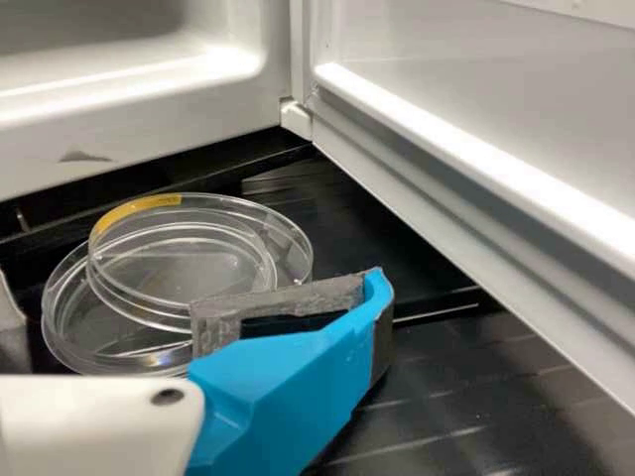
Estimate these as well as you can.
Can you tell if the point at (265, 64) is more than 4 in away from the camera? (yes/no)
yes
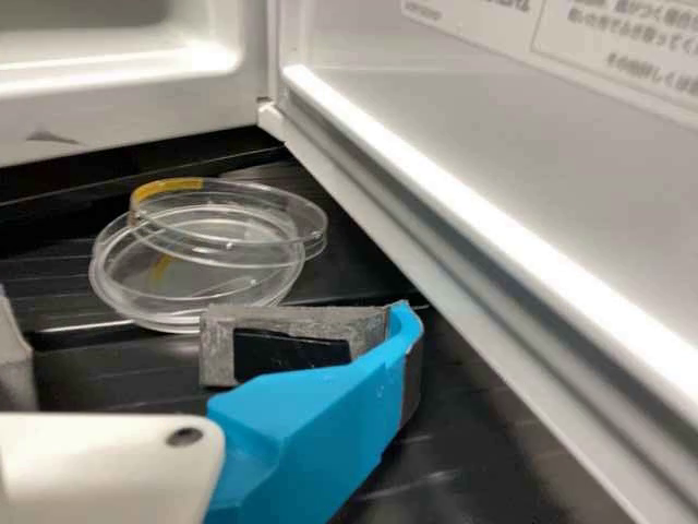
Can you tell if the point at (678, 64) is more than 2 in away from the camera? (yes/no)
yes
